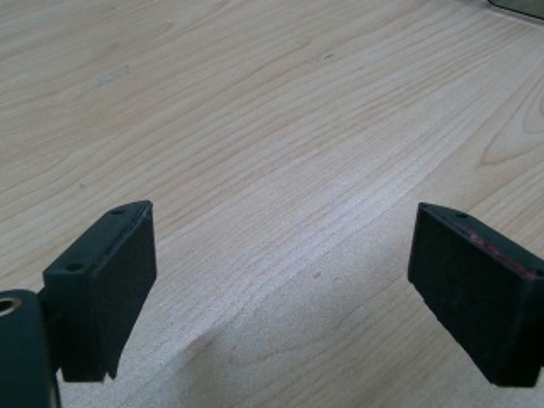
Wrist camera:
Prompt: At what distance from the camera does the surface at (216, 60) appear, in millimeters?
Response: Approximately 223 millimeters.

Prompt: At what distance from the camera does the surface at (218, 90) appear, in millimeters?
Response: Approximately 201 millimeters.

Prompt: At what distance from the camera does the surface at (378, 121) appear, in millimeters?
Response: Approximately 179 millimeters.

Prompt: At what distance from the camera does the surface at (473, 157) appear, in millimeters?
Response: Approximately 161 millimeters.

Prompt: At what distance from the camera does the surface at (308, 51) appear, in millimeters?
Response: Approximately 224 millimeters.

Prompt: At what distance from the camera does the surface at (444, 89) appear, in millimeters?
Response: Approximately 193 millimeters.

